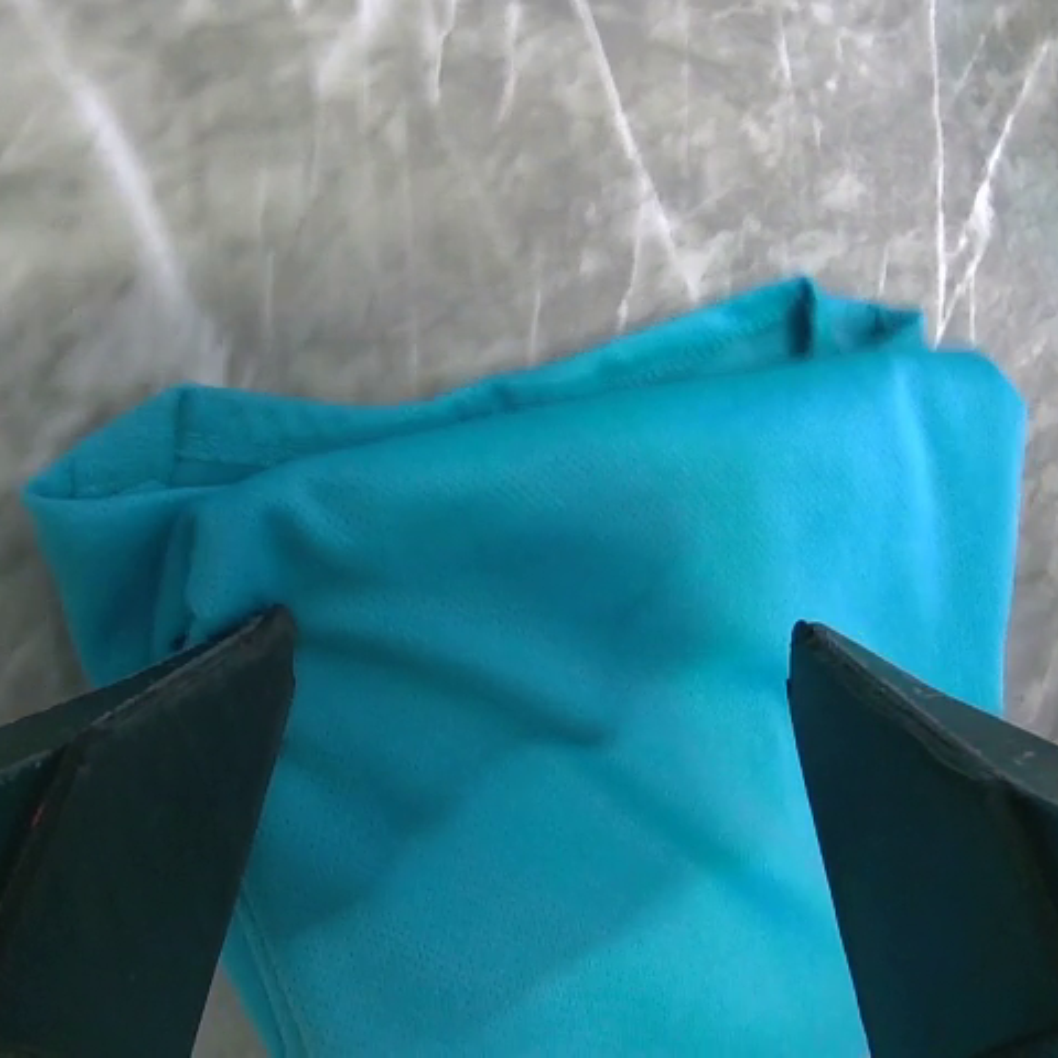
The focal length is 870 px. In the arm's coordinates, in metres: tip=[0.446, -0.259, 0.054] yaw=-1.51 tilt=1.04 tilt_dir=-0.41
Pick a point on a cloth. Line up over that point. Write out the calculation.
Cloth: at (538, 838)
Where the gripper would land: (466, 624)
Offset right in the picture ≈ 0.019 m
Offset up in the picture ≈ -0.046 m
Picture right, in the arm's axes = (cos(yaw), sin(yaw)) = (cos(-1.51), sin(-1.51)) = (0.061, -0.998)
Picture up, in the arm's axes = (-sin(yaw), cos(yaw)) = (0.998, 0.061)
Move = offset right × picture right + offset up × picture up = 0.019 × (0.061, -0.998) + (-0.046) × (0.998, 0.061) = (-0.045, -0.022) m
Target = tip + move = (0.446, -0.259) + (-0.045, -0.022) = (0.401, -0.281) m
Length of the move = √((-0.045)² + (-0.022)²) = 0.050 m
Lined up already (within 0.02 m)? 0.050 ≥ 0.02, so no
